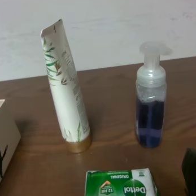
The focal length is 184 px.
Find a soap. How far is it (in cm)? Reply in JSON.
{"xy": [122, 183], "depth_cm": 22.7}
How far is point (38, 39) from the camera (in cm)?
56.1
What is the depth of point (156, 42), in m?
0.580
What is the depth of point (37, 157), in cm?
31.8
